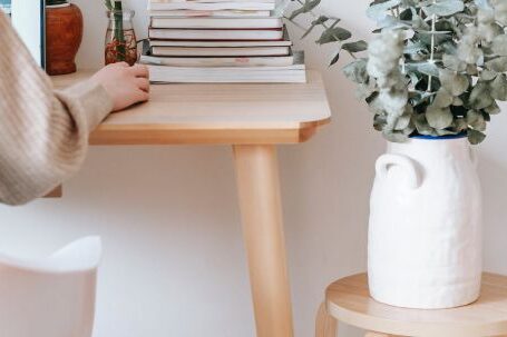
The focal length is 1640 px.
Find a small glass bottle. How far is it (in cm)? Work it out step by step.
Location: (120, 38)
Opposite edges: (120, 10), (120, 61)
Apparent size = 61 - 10 = 51 px
Physical size ≈ 9.5 cm
Depth = focal length × physical size / apparent size = 1640 × 9.5 / 51 = 305.5 cm
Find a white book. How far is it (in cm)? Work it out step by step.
Location: (227, 75)
Opposite edges: (149, 73), (305, 75)
Apparent size = √((305 - 149)² + (75 - 73)²) = 156 px
Physical size ≈ 28.5 cm
Depth = focal length × physical size / apparent size = 1640 × 28.5 / 156 = 299.6 cm
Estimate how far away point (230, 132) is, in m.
2.658
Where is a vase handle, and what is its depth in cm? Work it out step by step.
Location: (401, 162)
Opposite edges: (378, 159), (421, 177)
Apparent size = √((421 - 378)² + (177 - 159)²) = 47 px
Physical size ≈ 7.8 cm
Depth = focal length × physical size / apparent size = 1640 × 7.8 / 47 = 272.2 cm
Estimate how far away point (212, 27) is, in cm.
300.0
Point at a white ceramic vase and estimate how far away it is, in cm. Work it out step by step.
Location: (426, 226)
Opposite edges: (423, 308), (430, 139)
Apparent size = √((430 - 423)² + (308 - 139)²) = 169 px
Physical size ≈ 28.3 cm
Depth = focal length × physical size / apparent size = 1640 × 28.3 / 169 = 274.6 cm
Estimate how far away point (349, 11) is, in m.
3.190
